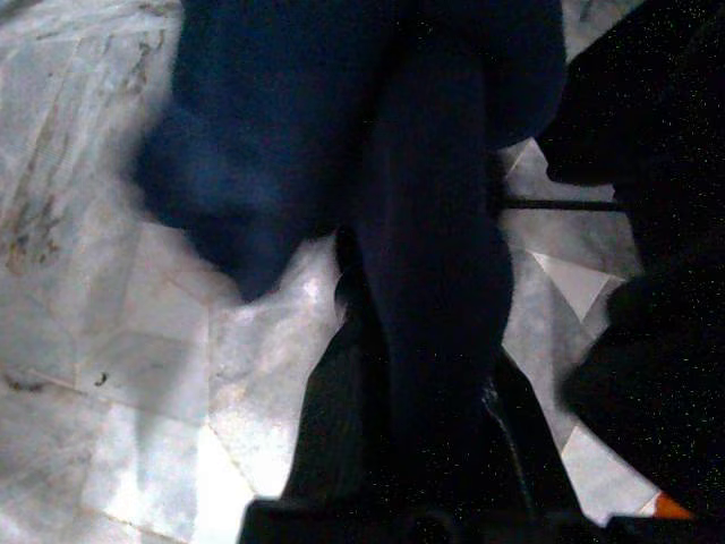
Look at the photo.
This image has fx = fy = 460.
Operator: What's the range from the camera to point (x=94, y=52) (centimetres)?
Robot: The estimated depth of point (x=94, y=52) from the camera is 116cm.
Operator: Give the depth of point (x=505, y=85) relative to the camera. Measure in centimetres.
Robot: Point (x=505, y=85) sits 6cm from the camera.
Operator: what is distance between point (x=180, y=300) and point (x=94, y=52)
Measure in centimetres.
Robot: The vector from point (x=180, y=300) to point (x=94, y=52) has a length of 78cm.
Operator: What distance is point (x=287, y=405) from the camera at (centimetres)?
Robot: The depth at point (x=287, y=405) is 73cm.
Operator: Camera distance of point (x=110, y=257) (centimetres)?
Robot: In this image, the depth of point (x=110, y=257) is roughly 88cm.
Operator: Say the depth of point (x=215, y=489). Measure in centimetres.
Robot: The camera sees point (x=215, y=489) at a depth of 68cm.
